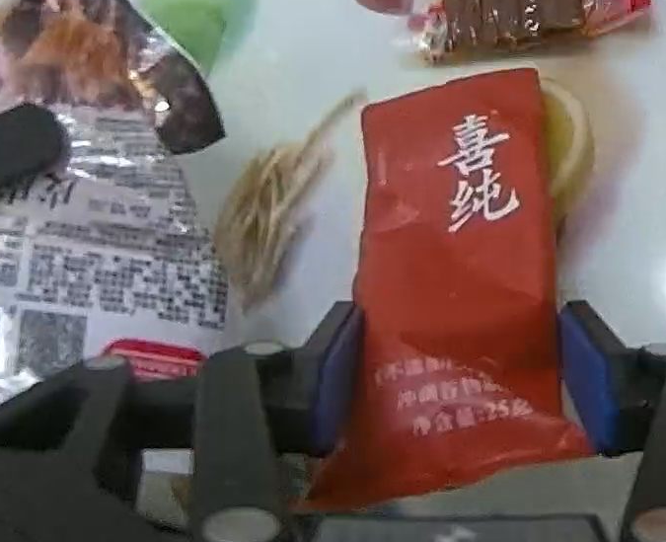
**How far is the surface at column 10, row 426 located from the surface at column 259, row 169, in cm?**
~20.2 cm

**What depth does the camera see the surface at column 24, row 69 at, in cm?**
~20.3 cm

**Depth estimate for the surface at column 10, row 426, please. Answer in cm.**
~8.4 cm

**the surface at column 305, row 308 vs the surface at column 641, row 147, which is further away**
The surface at column 305, row 308

**In this picture, how far from the camera is the surface at column 259, row 169, in cm?**
~27.7 cm

**Taking 5 cm as the threshold, is the surface at column 80, row 401 beyond it from the camera?**
Yes

**What's the depth to the surface at column 625, row 290, in cm?**
~19.6 cm

